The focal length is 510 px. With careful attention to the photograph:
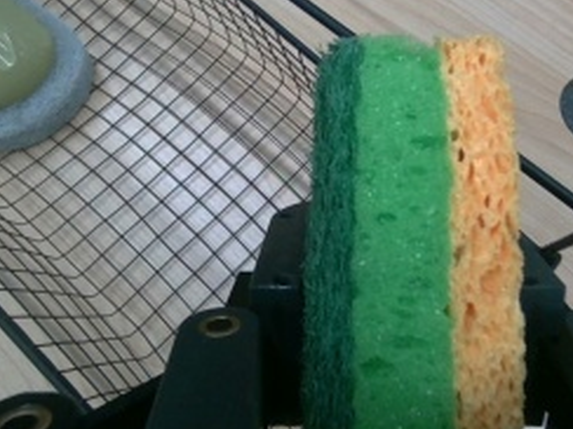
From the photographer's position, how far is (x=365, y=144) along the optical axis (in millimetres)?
65

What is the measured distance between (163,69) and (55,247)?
11.0 centimetres

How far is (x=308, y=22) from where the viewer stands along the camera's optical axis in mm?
294

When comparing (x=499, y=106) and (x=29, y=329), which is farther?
(x=29, y=329)

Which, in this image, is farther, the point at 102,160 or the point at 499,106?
the point at 102,160

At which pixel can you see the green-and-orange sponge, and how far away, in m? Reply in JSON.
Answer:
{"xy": [416, 270], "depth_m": 0.061}

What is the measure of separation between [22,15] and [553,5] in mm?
292

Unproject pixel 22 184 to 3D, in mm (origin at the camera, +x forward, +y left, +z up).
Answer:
(276, 134, 16)

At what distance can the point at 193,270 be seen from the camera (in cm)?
25.6

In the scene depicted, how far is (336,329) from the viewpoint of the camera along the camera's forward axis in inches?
2.47

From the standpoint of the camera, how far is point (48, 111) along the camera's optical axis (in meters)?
0.268

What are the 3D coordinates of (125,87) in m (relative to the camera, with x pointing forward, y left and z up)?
(0.288, 0.087, 0.069)

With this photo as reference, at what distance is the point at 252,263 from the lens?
9.99 inches

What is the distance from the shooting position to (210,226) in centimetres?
26.2

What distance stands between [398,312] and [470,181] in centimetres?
1.9

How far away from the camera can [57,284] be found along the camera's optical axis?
26.0cm

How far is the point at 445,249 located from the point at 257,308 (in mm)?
31

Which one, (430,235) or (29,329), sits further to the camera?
(29,329)
